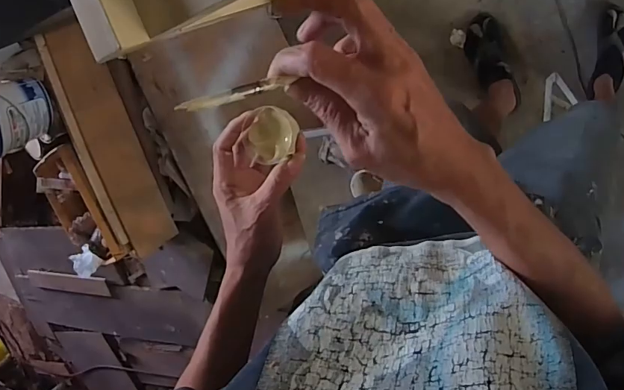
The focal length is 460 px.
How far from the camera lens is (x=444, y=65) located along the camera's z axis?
1233mm

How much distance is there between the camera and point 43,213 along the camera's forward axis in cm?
182.8

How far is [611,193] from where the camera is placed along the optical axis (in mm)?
573

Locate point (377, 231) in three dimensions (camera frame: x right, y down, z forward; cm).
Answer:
(7.6, 4.3, 52.7)

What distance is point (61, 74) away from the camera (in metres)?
1.081

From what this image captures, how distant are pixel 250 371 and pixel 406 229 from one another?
11.85 inches

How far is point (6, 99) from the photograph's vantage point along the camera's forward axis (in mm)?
959

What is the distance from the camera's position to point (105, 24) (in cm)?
16.4

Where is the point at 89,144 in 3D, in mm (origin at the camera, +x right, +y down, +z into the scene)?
(-601, -127, 1133)

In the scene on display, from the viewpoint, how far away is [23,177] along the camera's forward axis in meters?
1.705

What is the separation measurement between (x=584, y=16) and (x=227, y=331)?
1119 mm

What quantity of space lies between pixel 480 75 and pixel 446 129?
0.948 meters

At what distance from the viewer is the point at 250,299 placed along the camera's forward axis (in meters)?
0.456

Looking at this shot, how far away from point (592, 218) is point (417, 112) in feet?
1.302

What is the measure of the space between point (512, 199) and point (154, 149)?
1.172m

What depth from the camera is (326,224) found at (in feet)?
1.933

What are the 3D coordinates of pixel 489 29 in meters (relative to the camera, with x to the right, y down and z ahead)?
(0.481, -0.406, 1.079)
